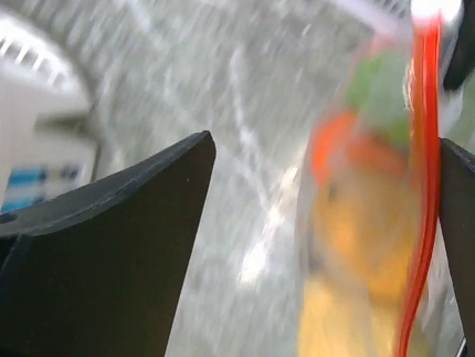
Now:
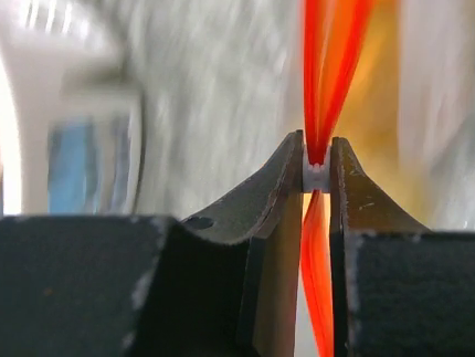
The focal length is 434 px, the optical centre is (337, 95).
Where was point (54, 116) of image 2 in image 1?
[21, 156]
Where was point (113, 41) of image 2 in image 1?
[83, 91]
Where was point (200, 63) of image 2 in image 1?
[165, 125]
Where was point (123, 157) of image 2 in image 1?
hidden
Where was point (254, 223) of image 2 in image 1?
on the gripper
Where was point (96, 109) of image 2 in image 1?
[57, 155]
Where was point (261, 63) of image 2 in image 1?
[224, 134]
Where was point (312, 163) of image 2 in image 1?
moved
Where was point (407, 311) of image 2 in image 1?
on the gripper
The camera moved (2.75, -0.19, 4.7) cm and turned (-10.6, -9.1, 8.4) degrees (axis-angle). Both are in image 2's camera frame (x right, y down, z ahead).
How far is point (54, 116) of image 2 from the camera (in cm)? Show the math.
In image 1: (21, 156)
Lens distortion: too large to triangulate
Estimated depth ≈ 30.7 cm
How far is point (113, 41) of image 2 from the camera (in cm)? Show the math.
In image 1: (83, 91)
Lens distortion: small
With the camera's turn undone = (83, 91) rotated by (10.6, 9.1, -8.4) degrees = (162, 43)
Shift in x = 162 − 113 = 49 px
Pixels from centre = 162 − 337 = -175 px
Depth = (focal length × move right − pixels from centre × move ahead) ÷ shift = (434 × 2.75 − (-175) × 4.7) ÷ 49 = (1193.5 − (-822.5)) ÷ 49 = 2016 ÷ 49 = 41.1 cm
